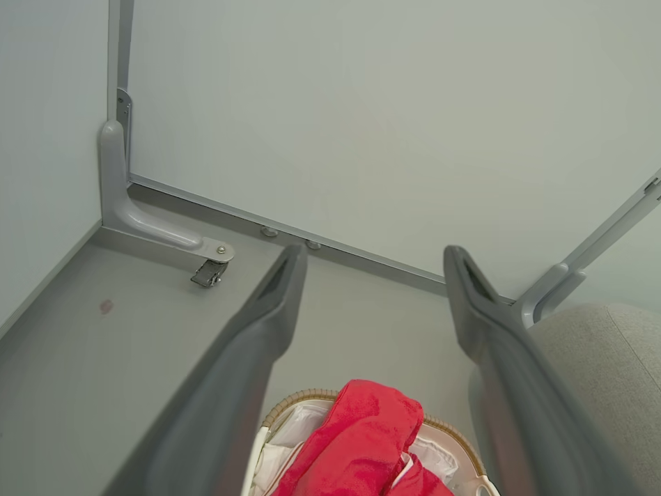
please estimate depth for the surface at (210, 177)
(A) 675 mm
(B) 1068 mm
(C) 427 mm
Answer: A
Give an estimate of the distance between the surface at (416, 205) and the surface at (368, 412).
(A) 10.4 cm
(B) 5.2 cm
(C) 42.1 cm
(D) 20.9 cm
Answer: C
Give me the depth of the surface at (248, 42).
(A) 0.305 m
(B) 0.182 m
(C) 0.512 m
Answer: C
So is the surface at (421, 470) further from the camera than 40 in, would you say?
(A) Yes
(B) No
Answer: B
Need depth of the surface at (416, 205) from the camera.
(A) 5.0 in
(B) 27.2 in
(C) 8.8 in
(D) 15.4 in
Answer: B
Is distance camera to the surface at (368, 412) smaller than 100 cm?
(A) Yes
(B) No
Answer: A
